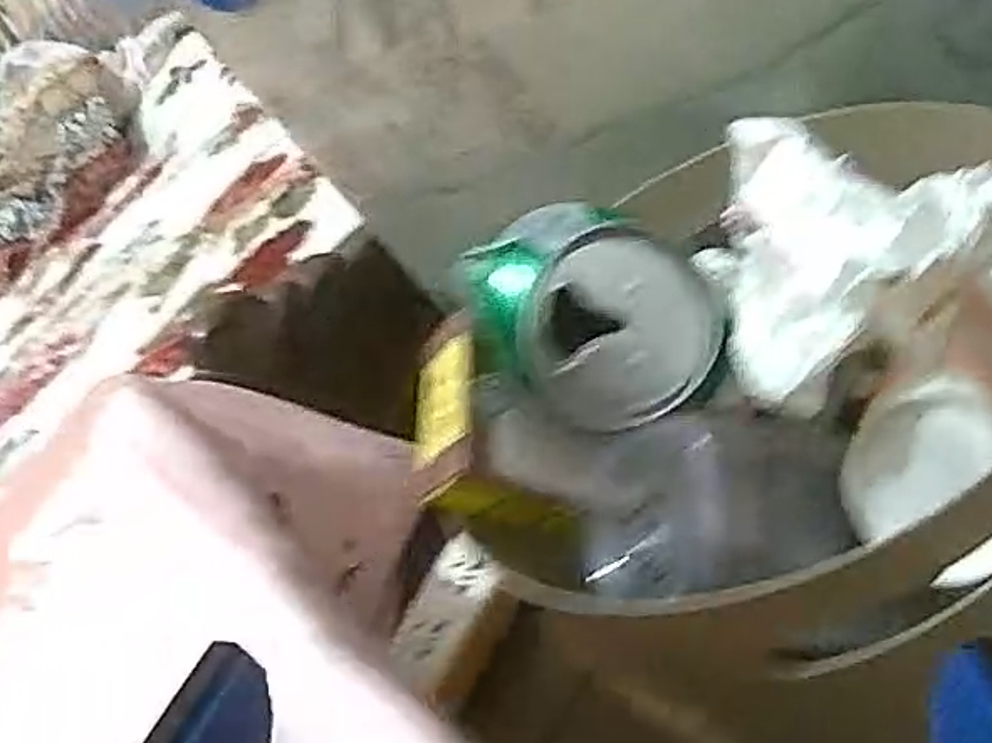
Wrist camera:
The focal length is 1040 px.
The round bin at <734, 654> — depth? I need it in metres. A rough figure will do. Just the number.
0.25
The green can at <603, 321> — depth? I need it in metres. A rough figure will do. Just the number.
0.28
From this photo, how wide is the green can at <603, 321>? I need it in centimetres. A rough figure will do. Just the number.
7
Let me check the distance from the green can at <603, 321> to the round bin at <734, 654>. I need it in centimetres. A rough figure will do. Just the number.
10
